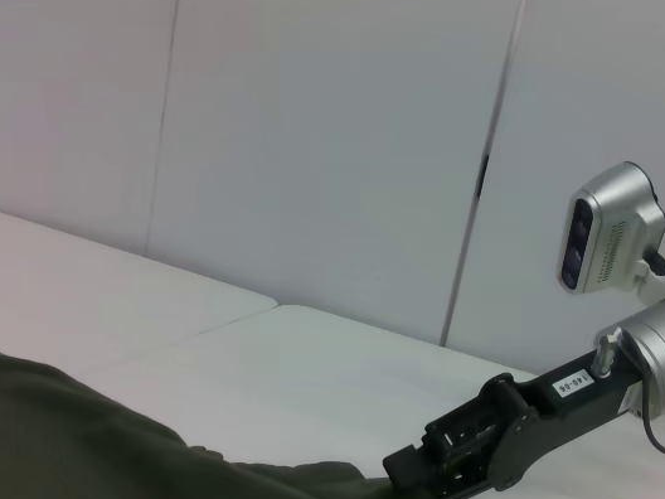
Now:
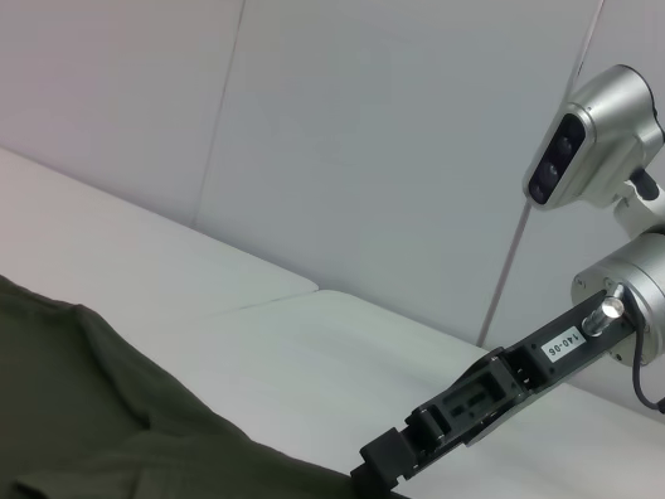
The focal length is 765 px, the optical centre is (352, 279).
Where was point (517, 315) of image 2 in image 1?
[475, 312]
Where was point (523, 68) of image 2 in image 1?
[457, 68]
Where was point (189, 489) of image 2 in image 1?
out of view
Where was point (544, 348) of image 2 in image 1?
moved
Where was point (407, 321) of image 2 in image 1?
[368, 329]
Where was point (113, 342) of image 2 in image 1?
[65, 381]
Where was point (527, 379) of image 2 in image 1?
moved
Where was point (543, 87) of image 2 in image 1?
[479, 85]
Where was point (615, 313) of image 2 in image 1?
moved
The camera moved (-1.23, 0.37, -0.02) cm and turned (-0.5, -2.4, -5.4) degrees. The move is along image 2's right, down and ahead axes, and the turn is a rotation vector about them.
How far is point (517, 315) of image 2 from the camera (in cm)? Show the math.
In image 1: (475, 312)
Lens distortion: small
Without the rotation = (475, 312) rotated by (0.5, 2.4, 5.4) degrees = (505, 319)
Shift in x = 505 - 517 = -12 px
Pixels from centre = 505 - 352 = 153 px
Depth = (focal length * move right - pixels from centre * move ahead) / shift = (765 * (-1.23) - 153 * (-0.02)) / (-12) = (-940.95 - (-3.06)) / (-12) = -937.89 / (-12) = 78.2 cm
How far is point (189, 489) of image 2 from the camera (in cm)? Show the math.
In image 1: out of view, so can't triangulate
Estimated depth ≈ 36.9 cm
